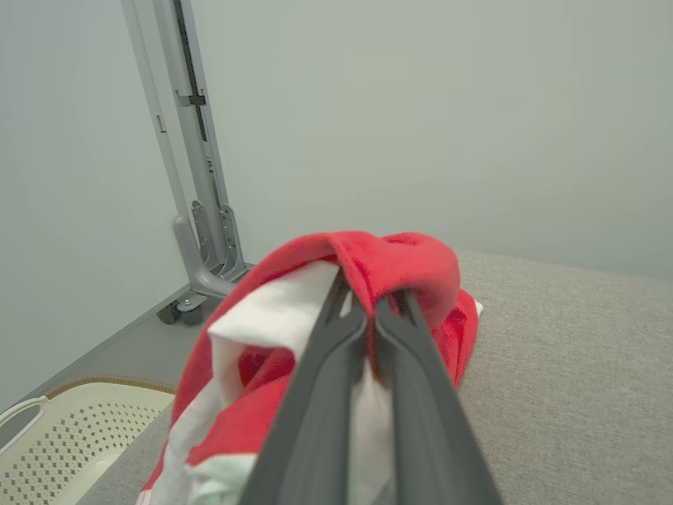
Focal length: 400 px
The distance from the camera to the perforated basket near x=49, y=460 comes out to sixty centimetres.
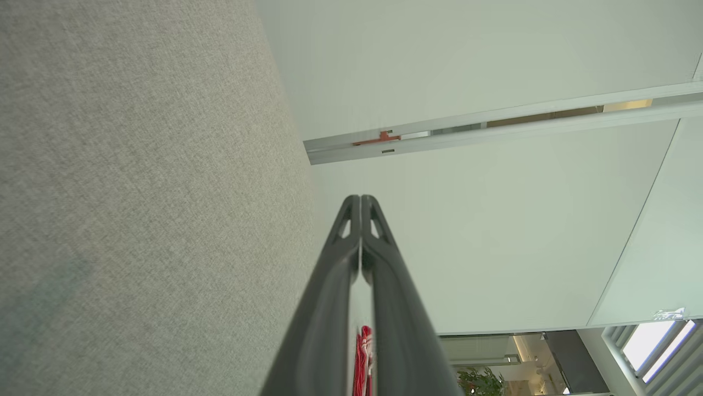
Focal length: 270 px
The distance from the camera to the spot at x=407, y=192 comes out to eighty-one centimetres.
